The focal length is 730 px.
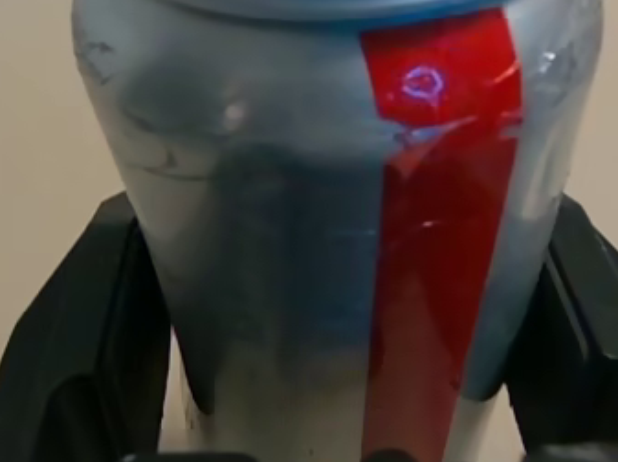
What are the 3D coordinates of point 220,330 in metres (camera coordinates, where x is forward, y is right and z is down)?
(0.084, -0.010, 0.011)

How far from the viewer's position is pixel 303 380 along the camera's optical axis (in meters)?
0.08

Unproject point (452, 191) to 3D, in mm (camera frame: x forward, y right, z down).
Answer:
(67, 13, -4)

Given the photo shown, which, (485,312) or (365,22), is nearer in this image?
(365,22)

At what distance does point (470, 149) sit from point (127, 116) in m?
0.03

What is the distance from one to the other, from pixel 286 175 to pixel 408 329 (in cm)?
2.4

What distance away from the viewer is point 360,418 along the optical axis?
8.9 centimetres

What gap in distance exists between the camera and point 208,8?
0.198 ft

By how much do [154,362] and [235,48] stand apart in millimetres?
51

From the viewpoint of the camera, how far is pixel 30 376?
0.08 m

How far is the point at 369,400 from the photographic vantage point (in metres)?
0.09

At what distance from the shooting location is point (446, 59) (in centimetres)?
6.1

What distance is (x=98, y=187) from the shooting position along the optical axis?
0.723 feet

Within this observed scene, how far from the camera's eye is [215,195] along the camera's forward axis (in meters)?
0.07

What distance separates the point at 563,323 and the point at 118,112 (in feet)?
0.18

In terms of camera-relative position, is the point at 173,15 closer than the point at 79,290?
Yes

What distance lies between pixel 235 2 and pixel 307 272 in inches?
1.08

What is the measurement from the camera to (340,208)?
67 millimetres

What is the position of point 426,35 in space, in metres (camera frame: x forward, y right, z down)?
(0.061, 0.010, -0.017)

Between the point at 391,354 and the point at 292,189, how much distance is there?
0.03 m
